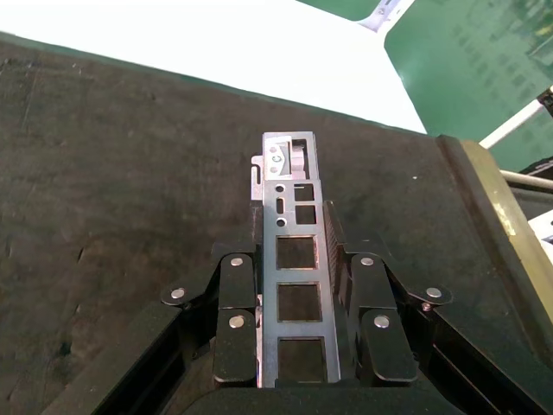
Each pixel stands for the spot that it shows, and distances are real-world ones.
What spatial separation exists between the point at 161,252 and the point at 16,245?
5.7 cm

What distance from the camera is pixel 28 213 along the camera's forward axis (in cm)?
15.7

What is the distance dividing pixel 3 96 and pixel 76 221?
7.3 centimetres

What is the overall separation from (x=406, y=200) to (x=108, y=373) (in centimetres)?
24.1

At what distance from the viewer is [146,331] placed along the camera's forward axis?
92mm

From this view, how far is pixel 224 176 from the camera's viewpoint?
8.36 inches

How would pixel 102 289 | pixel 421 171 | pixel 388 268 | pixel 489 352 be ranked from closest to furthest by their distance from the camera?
pixel 489 352 < pixel 388 268 < pixel 102 289 < pixel 421 171

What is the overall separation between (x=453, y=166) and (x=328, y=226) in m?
0.225

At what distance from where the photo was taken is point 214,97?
238mm

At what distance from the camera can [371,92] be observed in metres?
0.553

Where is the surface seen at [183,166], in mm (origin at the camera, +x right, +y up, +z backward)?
(-50, 22, -203)

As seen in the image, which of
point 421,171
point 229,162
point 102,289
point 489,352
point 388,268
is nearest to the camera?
point 489,352

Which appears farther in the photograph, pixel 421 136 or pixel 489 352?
pixel 421 136

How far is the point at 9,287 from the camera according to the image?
5.58 inches

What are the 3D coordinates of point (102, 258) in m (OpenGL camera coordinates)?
(-0.076, -0.022, -0.162)

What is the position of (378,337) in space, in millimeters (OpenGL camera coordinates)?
(24, -31, -89)

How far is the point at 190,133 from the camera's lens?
0.216m

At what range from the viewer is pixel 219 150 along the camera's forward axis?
21.9 cm

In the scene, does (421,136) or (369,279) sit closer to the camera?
(369,279)

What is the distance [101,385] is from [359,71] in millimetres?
563

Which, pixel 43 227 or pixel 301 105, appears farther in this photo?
pixel 301 105

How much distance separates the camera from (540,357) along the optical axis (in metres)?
0.257

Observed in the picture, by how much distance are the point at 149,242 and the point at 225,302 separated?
0.087 m
